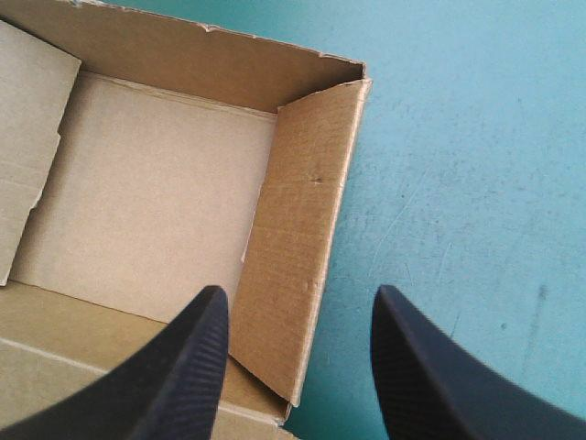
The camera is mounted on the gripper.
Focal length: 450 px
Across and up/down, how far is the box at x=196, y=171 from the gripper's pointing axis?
left by 3 in and down by 1 in
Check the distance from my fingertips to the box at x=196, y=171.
~9 in
